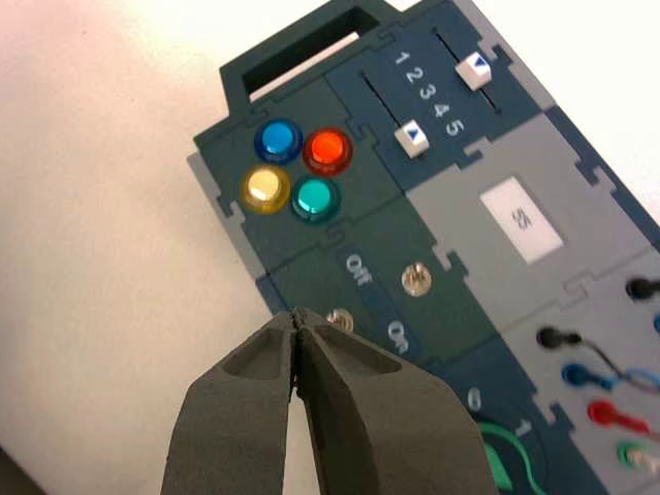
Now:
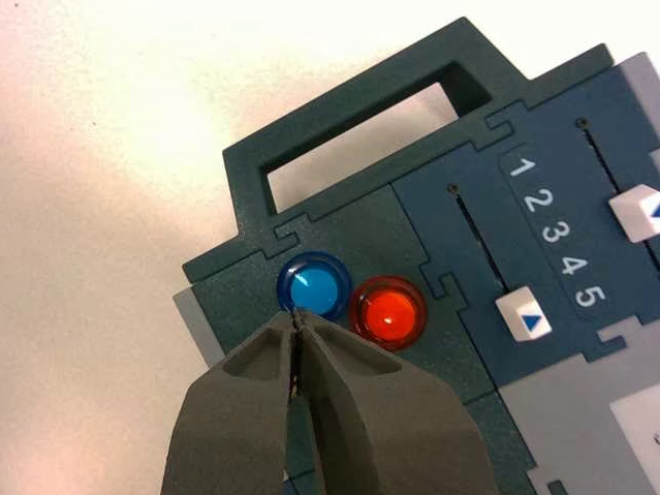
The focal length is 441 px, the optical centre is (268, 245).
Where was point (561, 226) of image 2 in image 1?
[430, 88]
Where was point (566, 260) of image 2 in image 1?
[437, 108]
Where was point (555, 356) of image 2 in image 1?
[439, 166]
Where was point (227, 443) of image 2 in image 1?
on the gripper
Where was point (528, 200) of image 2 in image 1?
[408, 76]
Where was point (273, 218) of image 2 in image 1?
[251, 103]
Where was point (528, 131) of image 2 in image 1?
[403, 38]
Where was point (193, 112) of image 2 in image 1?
[201, 86]
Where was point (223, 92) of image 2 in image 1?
hidden
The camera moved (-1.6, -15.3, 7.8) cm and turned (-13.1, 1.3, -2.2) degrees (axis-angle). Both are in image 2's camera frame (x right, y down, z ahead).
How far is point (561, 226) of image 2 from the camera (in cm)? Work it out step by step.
Same point in image 1: (430, 88)
Lens distortion: small
Corrected for the turn = (430, 88) rotated by (13.1, -1.3, 2.2) degrees = (445, -29)
Parallax in y = -29 - 226 = -255 px
Pixels from centre = -29 - 245 = -274 px
Depth = (focal length * move down - pixels from centre * move ahead) / parallax = (441 * (-15.3) - (-274) * 7.8) / (-255) = (-6747.3 - (-2137.2)) / (-255) = -4610.1 / (-255) = 18.1 cm
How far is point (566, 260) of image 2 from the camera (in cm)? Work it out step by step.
Same point in image 1: (437, 108)
Lens distortion: small
Corrected for the turn = (437, 108) rotated by (13.1, -1.3, 2.2) degrees = (450, -4)
Parallax in y = -4 - 260 = -264 px
Pixels from centre = -4 - 245 = -249 px
Depth = (focal length * move down - pixels from centre * move ahead) / parallax = (441 * (-15.3) - (-249) * 7.8) / (-264) = (-6747.3 - (-1942.2)) / (-264) = -4805.1 / (-264) = 18.2 cm
